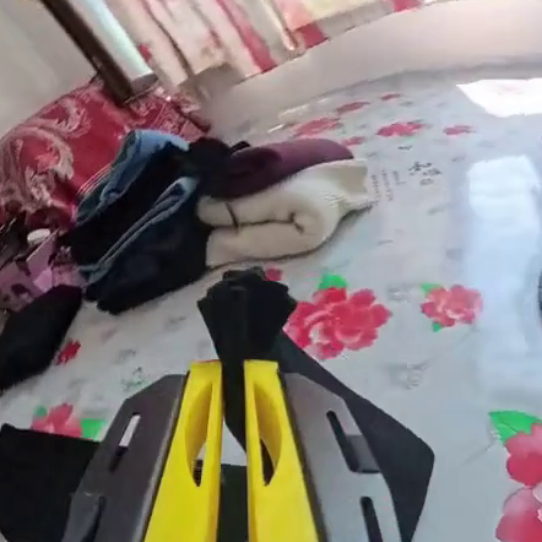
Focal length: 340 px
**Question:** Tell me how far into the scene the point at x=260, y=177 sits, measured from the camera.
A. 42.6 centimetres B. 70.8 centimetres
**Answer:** B.

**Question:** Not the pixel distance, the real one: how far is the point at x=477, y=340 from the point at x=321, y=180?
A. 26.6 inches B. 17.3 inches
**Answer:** B.

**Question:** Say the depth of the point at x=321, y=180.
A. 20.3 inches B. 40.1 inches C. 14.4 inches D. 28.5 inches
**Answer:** D.

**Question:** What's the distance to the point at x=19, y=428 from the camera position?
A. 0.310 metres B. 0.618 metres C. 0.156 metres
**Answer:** B.

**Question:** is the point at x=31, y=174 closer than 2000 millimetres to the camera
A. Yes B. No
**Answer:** A.

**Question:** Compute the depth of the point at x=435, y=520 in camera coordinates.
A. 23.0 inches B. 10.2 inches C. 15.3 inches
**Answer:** B.

